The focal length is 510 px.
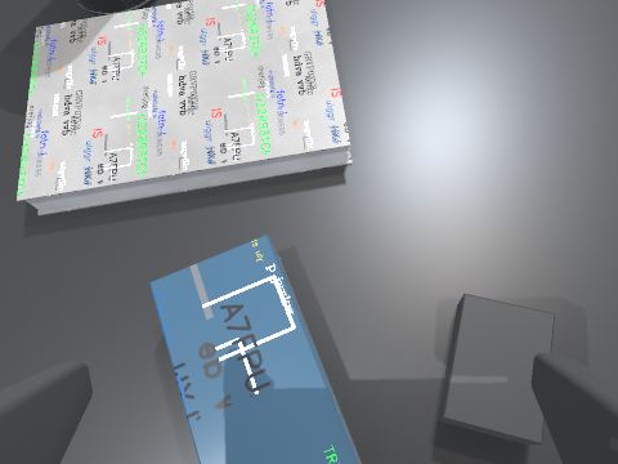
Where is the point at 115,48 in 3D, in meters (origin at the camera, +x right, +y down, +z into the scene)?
(-0.112, -0.106, 0.299)

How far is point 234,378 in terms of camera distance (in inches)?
7.95

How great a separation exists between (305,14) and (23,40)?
0.19 metres

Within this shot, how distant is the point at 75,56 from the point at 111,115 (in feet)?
0.17

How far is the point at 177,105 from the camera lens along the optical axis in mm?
278

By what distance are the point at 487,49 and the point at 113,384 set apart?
0.27m

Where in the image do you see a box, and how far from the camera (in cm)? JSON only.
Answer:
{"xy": [249, 362], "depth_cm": 20.4}

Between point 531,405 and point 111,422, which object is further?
point 111,422

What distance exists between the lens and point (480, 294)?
0.24 metres

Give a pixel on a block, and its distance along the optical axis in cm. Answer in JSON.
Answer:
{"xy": [496, 369], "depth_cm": 20.3}

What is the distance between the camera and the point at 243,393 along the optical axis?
19.9 centimetres

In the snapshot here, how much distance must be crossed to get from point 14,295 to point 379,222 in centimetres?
19.0

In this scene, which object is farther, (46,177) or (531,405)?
(46,177)

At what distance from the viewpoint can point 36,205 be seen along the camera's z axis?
27.6 centimetres

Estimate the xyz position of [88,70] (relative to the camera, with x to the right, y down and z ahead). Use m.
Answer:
(-0.125, -0.092, 0.295)

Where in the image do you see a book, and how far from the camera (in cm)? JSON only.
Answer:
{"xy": [179, 102], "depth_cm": 27.8}

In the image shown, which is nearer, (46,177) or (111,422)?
(111,422)

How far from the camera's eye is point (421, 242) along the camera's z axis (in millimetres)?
250

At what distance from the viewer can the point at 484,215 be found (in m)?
0.25

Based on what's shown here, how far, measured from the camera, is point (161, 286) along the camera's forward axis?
8.69 inches
